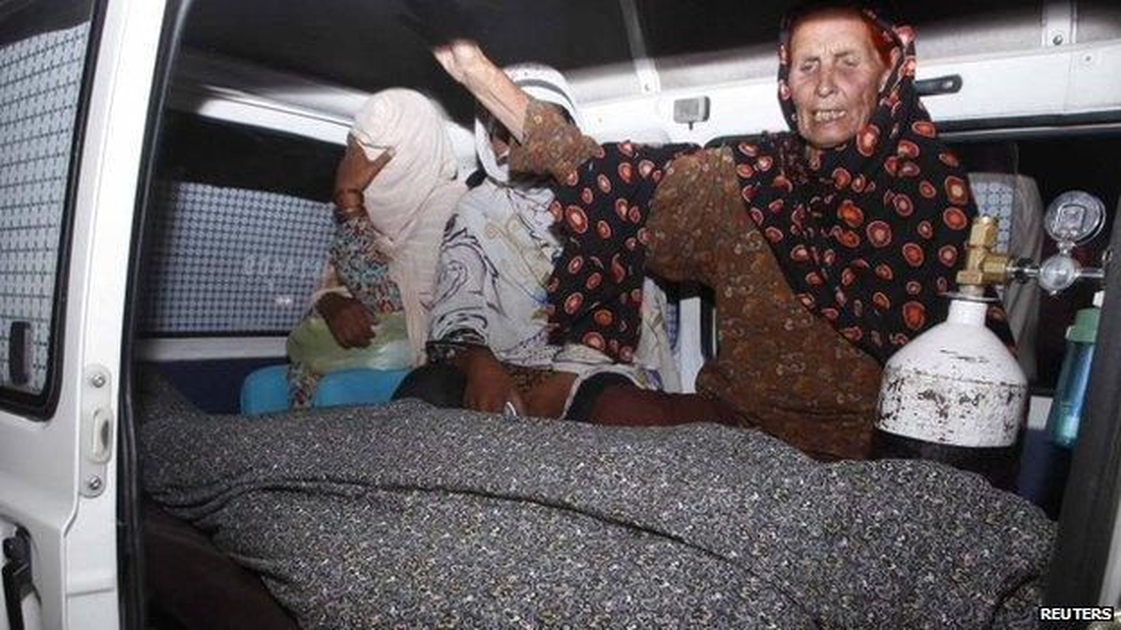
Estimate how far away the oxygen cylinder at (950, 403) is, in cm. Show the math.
Edge pixels: (974, 298), (942, 463)
Physical size ≈ 30.7 cm
Size in the image = sqrt((974 - 942)^2 + (463 - 298)^2) = 168 px
Focal length ≈ 720 px
Depth = focal length * physical size / size in the image = 720 * 30.7 / 168 = 131.6 cm
